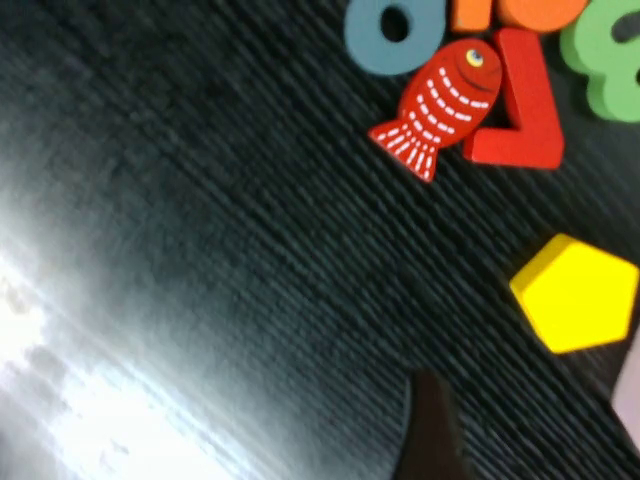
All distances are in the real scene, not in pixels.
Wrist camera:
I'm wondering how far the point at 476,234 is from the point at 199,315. Approx. 9.4 centimetres.
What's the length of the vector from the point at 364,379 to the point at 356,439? Approx. 2.3 centimetres.
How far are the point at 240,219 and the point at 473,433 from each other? Approx. 11.1 centimetres.
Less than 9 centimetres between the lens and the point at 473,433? No.
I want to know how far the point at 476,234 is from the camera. Approx. 19.5 centimetres.
